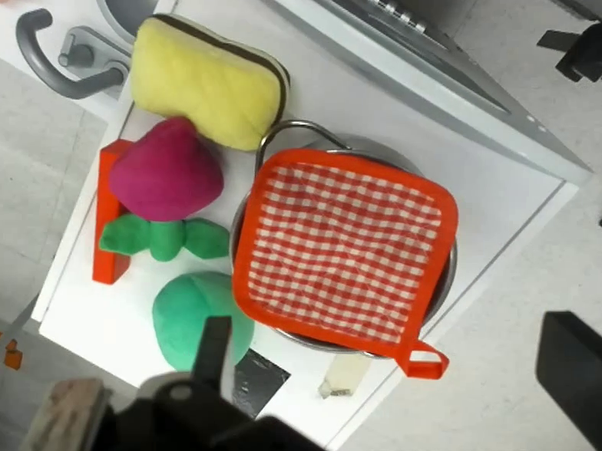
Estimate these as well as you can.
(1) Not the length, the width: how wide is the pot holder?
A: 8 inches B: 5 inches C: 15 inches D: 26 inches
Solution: B
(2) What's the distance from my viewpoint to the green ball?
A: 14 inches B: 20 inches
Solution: A
